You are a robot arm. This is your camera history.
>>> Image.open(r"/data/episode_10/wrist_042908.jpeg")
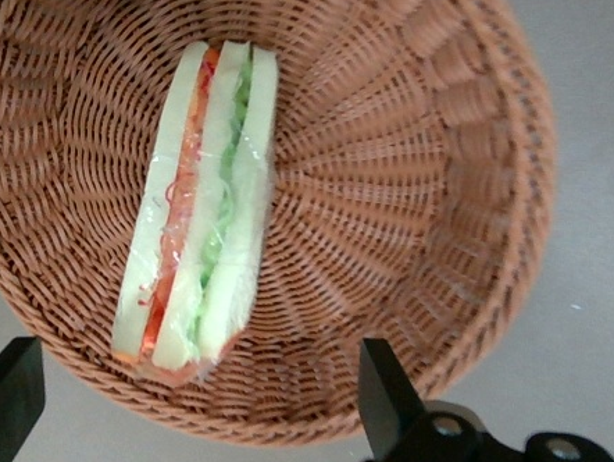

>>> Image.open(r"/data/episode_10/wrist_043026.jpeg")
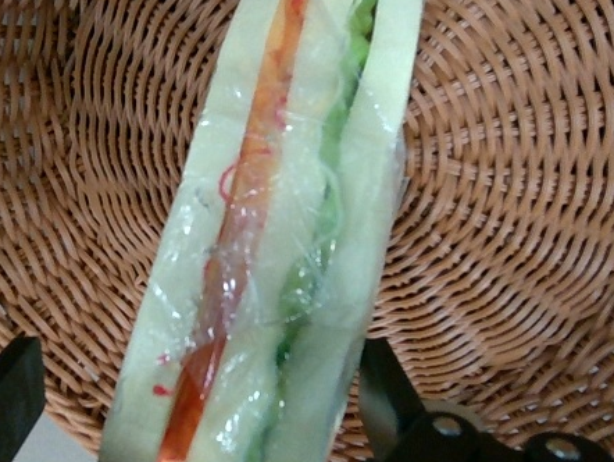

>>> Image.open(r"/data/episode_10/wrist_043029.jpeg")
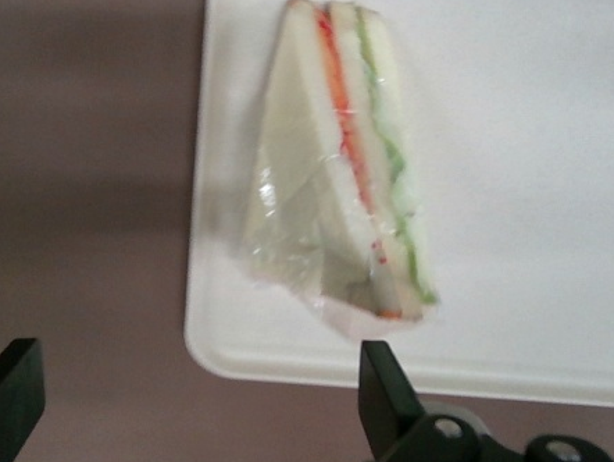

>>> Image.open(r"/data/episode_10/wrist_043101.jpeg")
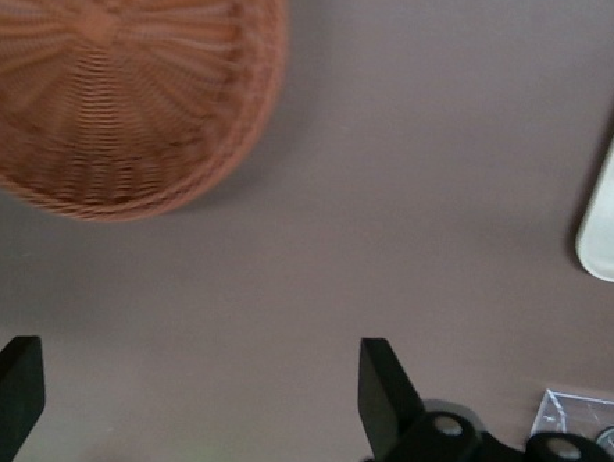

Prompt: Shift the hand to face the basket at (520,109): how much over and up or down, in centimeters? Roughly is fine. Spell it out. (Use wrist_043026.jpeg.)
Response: Ten centimetres to the right, seven centimetres up.

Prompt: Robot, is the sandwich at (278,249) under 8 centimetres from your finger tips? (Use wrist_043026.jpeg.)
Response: Yes.

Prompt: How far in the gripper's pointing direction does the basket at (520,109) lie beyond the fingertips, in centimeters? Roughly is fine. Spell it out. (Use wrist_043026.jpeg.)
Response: Two centimetres.

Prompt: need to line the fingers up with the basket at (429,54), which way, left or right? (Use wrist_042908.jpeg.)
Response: Right.

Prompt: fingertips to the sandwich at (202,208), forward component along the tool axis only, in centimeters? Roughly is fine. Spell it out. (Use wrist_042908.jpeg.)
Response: Seven centimetres.

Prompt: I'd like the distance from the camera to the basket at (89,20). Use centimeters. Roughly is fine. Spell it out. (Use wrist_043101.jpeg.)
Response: Forty-two centimetres.

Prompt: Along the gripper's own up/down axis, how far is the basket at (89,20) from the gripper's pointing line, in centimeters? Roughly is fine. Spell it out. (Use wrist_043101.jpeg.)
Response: Thirteen centimetres up.

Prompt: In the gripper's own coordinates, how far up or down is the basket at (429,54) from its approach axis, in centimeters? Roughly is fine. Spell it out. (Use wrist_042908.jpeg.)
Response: Nine centimetres up.

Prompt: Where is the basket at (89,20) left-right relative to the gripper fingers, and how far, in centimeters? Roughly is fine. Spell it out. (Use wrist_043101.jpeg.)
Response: Eleven centimetres to the left.

